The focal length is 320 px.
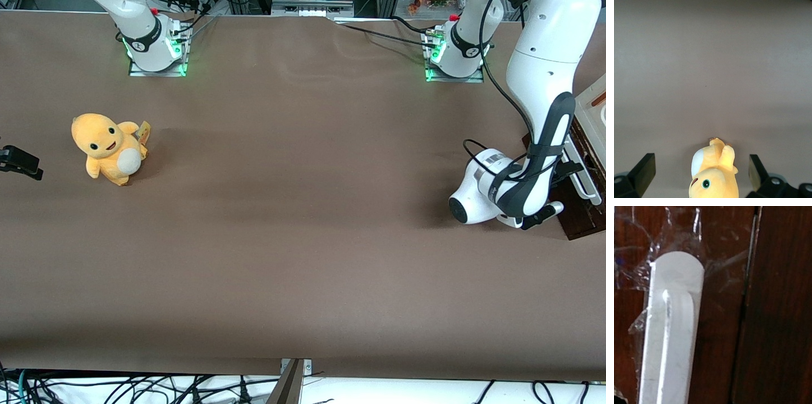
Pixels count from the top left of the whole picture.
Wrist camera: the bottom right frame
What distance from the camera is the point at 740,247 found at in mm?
188

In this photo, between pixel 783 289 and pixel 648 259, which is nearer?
pixel 648 259

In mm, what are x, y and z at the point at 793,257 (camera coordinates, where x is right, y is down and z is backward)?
(47, -28, -196)

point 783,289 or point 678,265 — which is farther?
point 783,289

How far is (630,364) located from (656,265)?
6.1 cm

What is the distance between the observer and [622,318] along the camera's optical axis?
17.9 centimetres

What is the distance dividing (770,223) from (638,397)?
0.427ft

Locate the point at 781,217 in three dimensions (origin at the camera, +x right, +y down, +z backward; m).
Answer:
(0.038, -0.049, -0.190)

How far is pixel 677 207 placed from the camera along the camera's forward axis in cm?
17.5

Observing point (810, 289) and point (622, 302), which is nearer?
point (622, 302)

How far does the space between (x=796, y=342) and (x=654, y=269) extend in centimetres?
10.1

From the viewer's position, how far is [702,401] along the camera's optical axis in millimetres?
201

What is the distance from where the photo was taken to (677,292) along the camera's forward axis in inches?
6.63

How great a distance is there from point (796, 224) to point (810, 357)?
0.277ft

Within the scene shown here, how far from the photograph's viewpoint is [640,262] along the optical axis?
175mm

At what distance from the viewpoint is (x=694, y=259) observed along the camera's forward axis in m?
0.18

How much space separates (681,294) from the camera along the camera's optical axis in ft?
0.54
